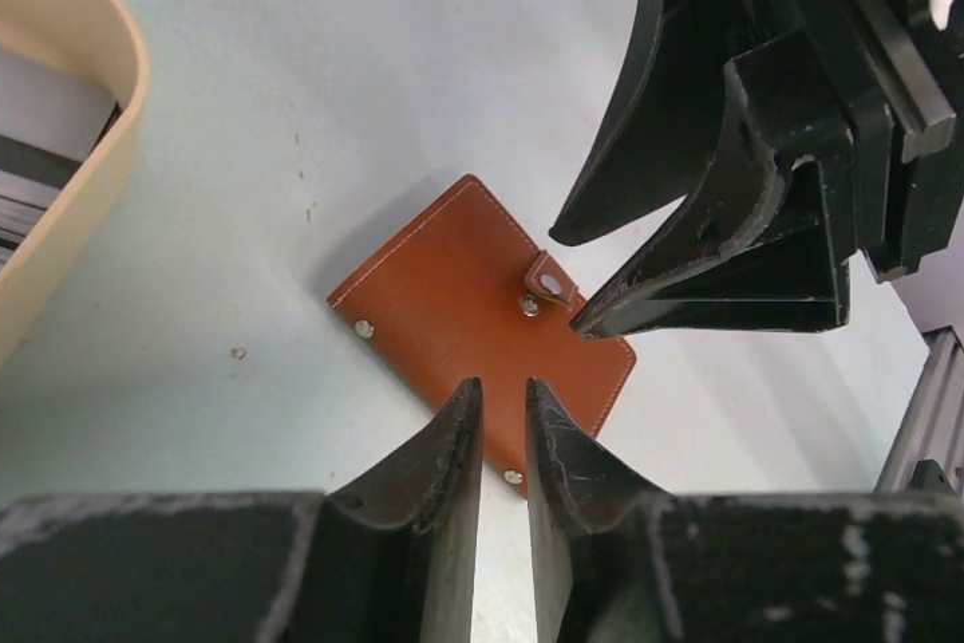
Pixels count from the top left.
<question>What advance is still needed to bring the fingertips level with the small reddish-brown stitched-leather card holder at pixel (461, 302)?</question>
<answer>Around 56 millimetres</answer>
<question>The small reddish-brown stitched-leather card holder at pixel (461, 302) sits on which side of the fingers, left or right?</question>
<answer>Left</answer>
